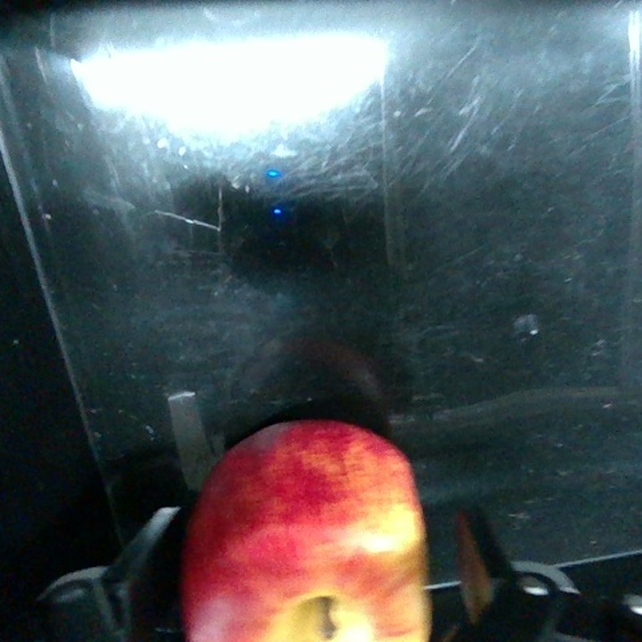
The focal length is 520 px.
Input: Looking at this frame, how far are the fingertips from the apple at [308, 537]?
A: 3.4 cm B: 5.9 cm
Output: A: 3.4 cm
